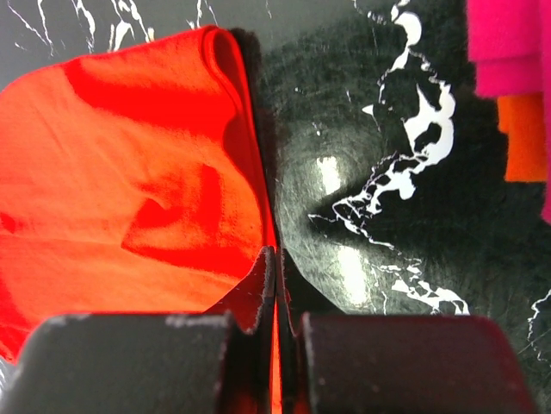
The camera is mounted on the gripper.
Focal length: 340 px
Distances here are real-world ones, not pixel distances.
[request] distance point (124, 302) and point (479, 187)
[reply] Going straight from point (124, 302) to point (479, 187) covers 10.1 in.
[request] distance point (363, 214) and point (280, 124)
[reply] Going straight from point (363, 214) to point (280, 124) covers 2.0 in.
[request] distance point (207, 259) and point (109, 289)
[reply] Going straight from point (207, 259) to point (109, 289) covers 5.0 in.
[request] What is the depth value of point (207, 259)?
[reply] The camera is separated from point (207, 259) by 7.6 in.
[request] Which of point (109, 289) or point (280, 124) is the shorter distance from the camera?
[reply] Of point (109, 289) and point (280, 124), the shallower in depth is point (280, 124).
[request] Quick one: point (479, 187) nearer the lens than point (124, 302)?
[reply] Yes.
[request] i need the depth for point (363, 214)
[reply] Relative to the camera, point (363, 214) sits at a depth of 5.5 in.
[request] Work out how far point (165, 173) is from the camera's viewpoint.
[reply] In camera coordinates, point (165, 173) has a depth of 7.2 in.
